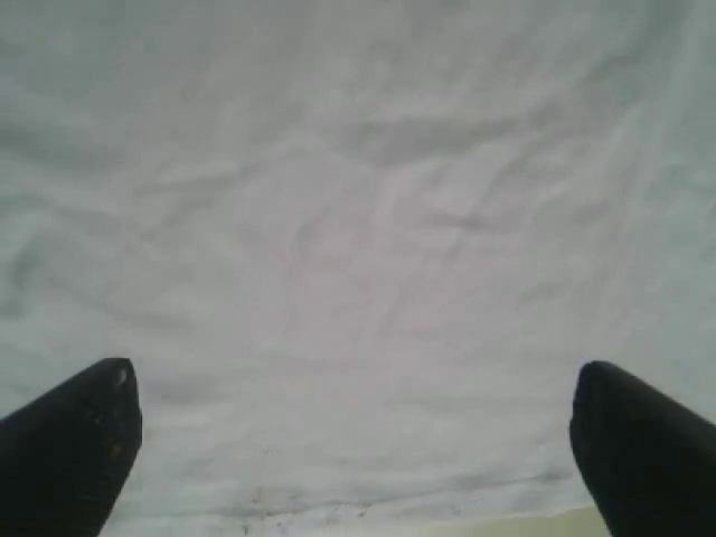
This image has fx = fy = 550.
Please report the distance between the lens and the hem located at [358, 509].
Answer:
0.242m
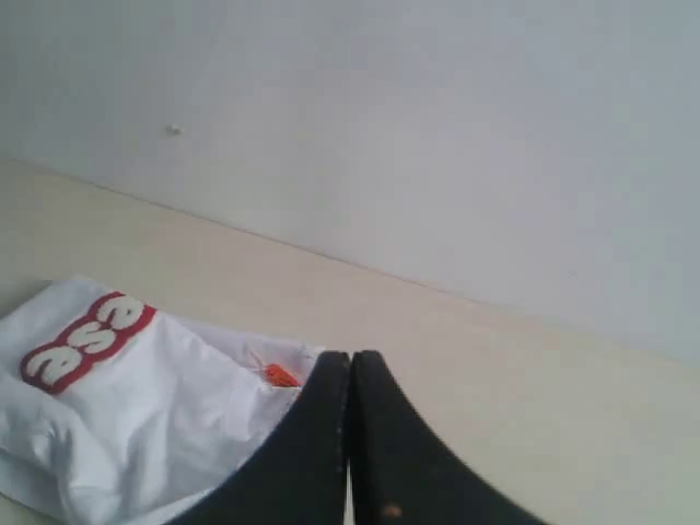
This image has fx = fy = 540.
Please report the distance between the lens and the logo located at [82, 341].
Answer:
0.498m
